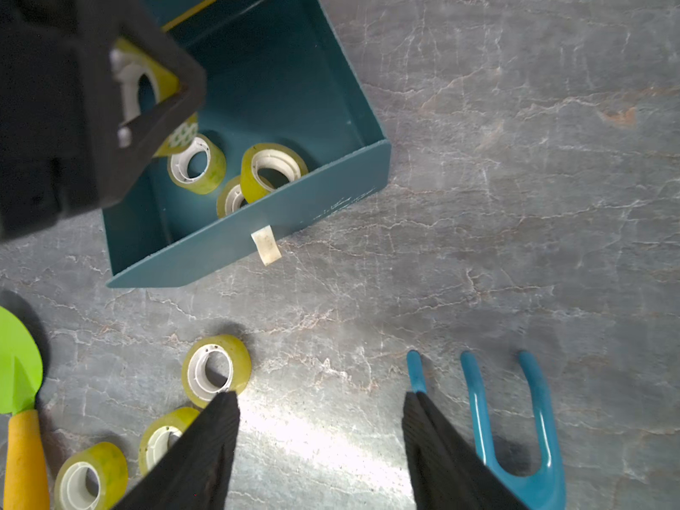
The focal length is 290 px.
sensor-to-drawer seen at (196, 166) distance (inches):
9
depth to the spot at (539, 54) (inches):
8
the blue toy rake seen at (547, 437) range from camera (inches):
6
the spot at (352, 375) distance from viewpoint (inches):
8
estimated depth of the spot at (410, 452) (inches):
4
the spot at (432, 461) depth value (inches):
3
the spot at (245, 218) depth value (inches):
6
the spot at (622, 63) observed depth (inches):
8
